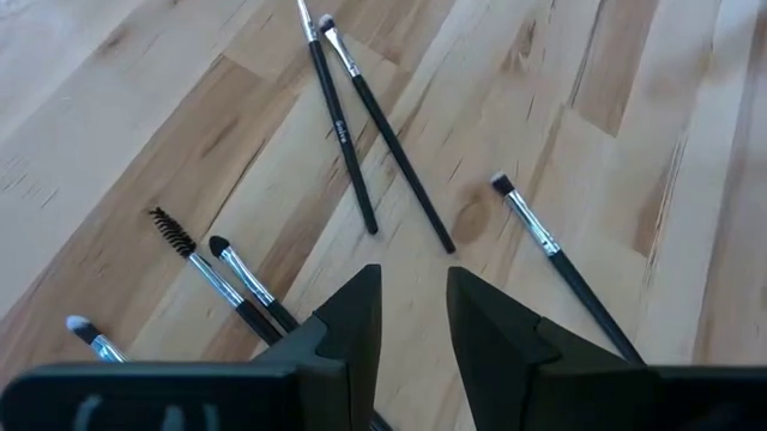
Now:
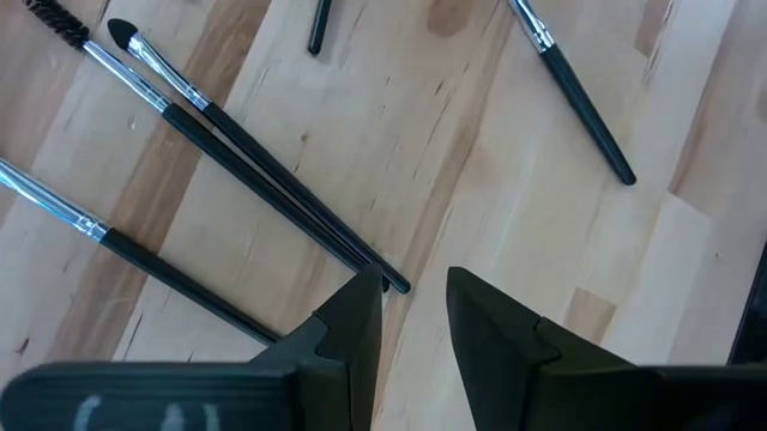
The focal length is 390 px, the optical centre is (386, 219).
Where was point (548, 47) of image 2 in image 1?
[555, 252]
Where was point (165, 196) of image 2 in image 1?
hidden
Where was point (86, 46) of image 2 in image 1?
[191, 256]
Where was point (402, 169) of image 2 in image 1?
[426, 357]
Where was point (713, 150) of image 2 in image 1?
[727, 341]
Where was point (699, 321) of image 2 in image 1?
out of view
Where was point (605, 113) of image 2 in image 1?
[613, 305]
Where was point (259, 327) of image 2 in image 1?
out of view
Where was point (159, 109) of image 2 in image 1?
[234, 304]
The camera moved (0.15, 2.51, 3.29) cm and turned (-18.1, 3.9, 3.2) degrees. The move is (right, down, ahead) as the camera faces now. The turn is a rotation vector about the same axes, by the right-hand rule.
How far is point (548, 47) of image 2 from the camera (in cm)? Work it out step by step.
In image 1: (555, 252)
Lens distortion: small
With the camera's turn undone = (555, 252) rotated by (18.1, -3.9, -3.2) degrees = (526, 119)
Shift in y = 119 - 47 = 72 px
Pixels from centre = 119 - 219 = -100 px
Depth = (focal length * move down - pixels from centre * move ahead) / shift = (390 * 2.51 - (-100) * 3.29) / 72 = (978.9 - (-329)) / 72 = 1307.9 / 72 = 18.2 cm
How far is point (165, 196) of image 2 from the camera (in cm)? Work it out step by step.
In image 1: hidden, so can't triangulate
Estimated depth: about 13.5 cm
